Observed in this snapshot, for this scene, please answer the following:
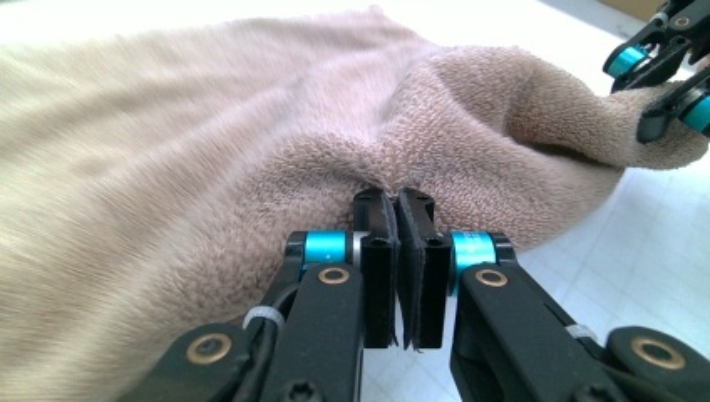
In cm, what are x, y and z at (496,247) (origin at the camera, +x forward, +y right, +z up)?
(8.2, 3.2, -1.0)

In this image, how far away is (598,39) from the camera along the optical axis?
1.441ft

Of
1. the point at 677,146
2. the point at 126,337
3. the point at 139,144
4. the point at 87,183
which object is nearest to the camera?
the point at 126,337

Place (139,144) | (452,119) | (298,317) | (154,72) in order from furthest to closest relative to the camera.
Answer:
(154,72) > (139,144) > (452,119) > (298,317)

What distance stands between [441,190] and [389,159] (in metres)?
0.024

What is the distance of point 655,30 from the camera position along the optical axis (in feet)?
0.577

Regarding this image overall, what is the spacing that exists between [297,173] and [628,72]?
17.0cm

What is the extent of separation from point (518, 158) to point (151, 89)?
237 millimetres

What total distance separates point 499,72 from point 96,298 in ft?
0.613

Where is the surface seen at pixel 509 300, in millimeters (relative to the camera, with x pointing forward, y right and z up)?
(65, 28, -18)

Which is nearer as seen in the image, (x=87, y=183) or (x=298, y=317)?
(x=298, y=317)

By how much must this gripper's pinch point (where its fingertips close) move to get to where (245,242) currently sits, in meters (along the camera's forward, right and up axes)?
(0.003, -0.045, -0.006)

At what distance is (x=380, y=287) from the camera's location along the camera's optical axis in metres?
0.082

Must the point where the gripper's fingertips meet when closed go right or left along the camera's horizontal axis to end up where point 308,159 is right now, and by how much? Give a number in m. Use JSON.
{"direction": "left", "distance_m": 0.026}

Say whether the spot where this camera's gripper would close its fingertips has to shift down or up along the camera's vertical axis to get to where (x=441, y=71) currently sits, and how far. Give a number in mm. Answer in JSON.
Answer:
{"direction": "up", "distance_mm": 61}

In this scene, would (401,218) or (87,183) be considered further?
(87,183)

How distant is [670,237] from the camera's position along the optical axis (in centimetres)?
24.0

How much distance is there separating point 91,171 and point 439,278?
0.204 m

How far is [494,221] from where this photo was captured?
142 millimetres

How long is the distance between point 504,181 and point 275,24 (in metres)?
0.273

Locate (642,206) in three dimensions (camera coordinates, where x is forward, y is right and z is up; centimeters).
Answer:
(25.4, 20.3, -0.4)

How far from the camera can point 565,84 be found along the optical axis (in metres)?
0.151

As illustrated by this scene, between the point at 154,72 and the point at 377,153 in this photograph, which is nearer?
the point at 377,153

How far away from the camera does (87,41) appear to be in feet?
0.892

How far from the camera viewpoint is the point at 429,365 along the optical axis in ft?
0.533

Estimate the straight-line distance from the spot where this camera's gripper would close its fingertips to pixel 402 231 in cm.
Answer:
2.0

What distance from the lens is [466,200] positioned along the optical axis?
13.9 cm
